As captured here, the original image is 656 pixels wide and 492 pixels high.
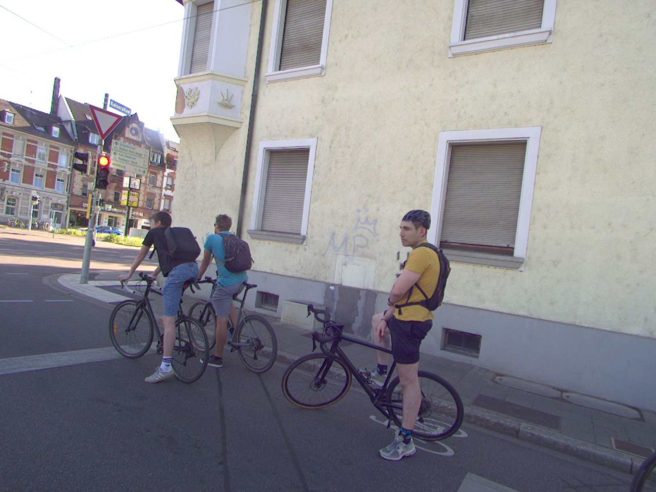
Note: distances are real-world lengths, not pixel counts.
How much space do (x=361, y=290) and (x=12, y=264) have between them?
36.8ft

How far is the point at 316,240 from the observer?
8021 mm

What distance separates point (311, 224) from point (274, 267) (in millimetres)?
1234

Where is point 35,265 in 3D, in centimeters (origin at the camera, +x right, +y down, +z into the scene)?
(-928, 60, 1287)

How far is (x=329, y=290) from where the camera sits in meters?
7.69

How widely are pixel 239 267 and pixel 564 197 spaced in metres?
4.68

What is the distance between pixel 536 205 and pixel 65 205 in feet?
203

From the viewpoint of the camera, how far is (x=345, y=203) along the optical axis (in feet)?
25.3

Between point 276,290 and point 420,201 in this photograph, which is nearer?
point 420,201

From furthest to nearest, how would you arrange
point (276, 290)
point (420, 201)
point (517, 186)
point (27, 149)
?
point (27, 149) → point (276, 290) → point (420, 201) → point (517, 186)

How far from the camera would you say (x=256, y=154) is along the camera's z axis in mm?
8996

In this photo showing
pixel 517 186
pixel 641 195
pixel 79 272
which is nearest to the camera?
pixel 641 195

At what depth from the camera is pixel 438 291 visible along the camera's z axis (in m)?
3.26

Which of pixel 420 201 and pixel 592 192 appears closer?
pixel 592 192

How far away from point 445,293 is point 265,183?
6.40 meters

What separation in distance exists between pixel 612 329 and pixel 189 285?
5512mm

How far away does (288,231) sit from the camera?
338 inches

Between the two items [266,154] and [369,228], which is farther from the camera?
[266,154]

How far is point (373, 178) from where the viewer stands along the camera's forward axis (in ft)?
24.5

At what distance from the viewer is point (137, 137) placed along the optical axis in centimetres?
6176

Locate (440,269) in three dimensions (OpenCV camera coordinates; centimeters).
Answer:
(90, 18, 325)

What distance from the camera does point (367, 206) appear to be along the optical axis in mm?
7482

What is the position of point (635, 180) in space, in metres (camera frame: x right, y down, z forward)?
(4.14, -0.85, 5.46)
